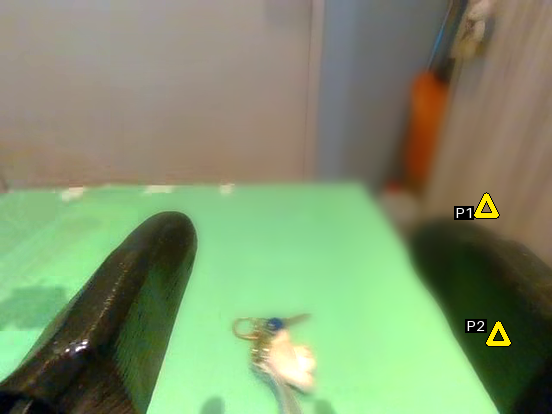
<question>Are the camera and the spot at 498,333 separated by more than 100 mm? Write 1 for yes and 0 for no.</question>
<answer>0</answer>
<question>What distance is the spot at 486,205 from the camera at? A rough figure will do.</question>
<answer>Approx. 754 mm.</answer>
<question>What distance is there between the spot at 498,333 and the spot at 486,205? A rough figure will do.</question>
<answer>Approx. 799 mm.</answer>
